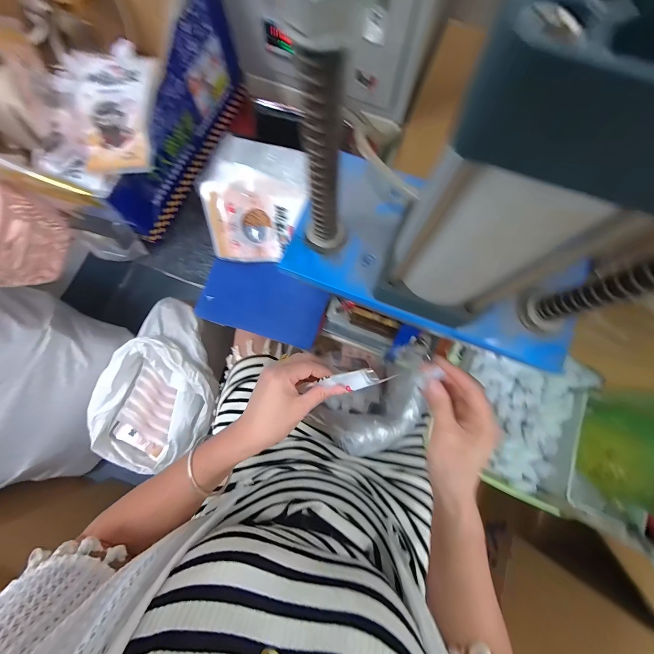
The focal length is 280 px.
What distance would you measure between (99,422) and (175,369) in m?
0.24

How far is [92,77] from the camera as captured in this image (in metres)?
0.35

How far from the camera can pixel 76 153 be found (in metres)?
0.40

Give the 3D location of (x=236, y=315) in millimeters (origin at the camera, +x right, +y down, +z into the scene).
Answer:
(-141, -18, 435)

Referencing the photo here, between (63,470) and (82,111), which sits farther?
(63,470)

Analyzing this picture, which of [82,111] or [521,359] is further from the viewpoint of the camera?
[82,111]

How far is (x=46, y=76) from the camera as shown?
15.73 inches

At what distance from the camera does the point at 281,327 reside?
0.44m

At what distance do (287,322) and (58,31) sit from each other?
65.6cm

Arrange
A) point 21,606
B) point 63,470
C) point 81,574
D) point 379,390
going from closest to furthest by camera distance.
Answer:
point 21,606
point 81,574
point 379,390
point 63,470

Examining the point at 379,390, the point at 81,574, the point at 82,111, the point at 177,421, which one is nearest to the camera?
the point at 81,574

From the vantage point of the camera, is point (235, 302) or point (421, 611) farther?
point (235, 302)

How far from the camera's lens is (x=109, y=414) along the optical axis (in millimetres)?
766

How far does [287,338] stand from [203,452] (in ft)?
0.64

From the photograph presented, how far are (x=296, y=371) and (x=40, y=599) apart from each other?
250 millimetres

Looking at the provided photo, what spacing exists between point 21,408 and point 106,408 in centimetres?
19.4

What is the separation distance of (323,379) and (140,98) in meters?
0.41

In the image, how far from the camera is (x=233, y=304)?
43.3 cm

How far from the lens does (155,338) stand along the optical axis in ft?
2.48

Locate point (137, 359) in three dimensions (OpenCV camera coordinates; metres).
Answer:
(-0.534, 0.092, 0.787)

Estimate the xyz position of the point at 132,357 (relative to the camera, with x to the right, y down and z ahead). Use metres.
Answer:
(-0.534, 0.083, 0.766)

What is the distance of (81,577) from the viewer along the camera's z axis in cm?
22.7

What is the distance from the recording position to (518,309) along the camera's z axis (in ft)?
0.72
